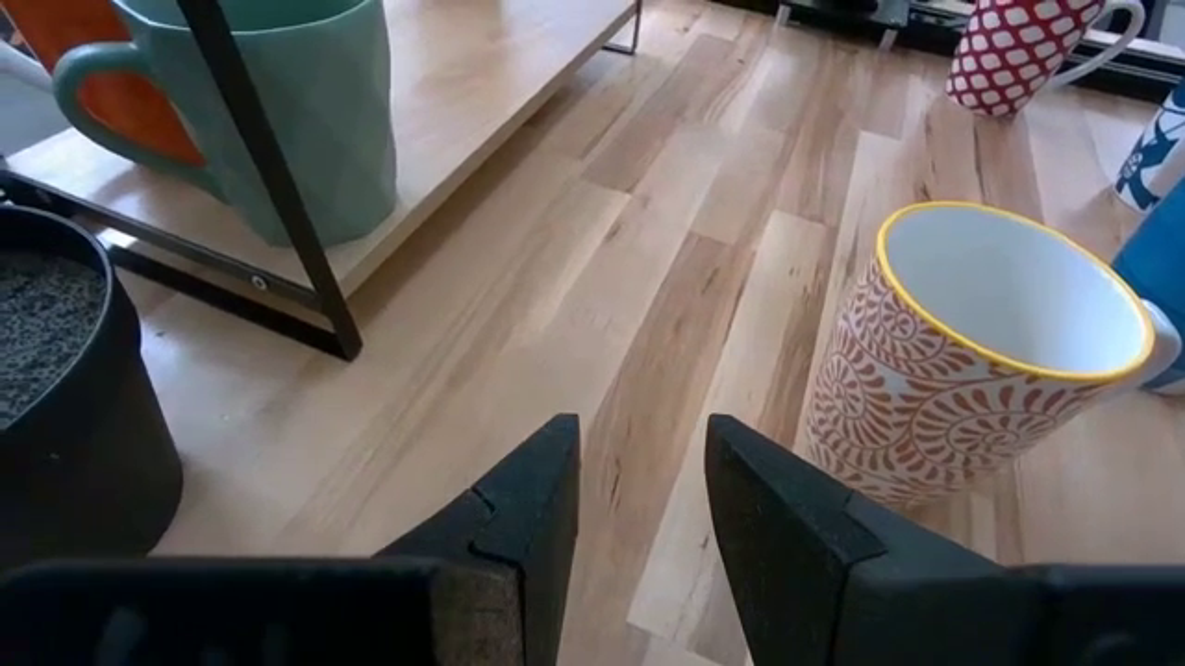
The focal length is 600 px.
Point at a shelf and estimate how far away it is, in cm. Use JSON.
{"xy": [480, 111], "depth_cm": 36.0}
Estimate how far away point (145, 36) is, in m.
0.202
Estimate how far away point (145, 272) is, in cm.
30.7
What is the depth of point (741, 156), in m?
0.437
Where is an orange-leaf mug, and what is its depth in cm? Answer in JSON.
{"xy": [963, 352], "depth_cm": 17.7}
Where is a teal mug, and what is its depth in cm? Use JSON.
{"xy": [278, 93], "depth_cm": 21.1}
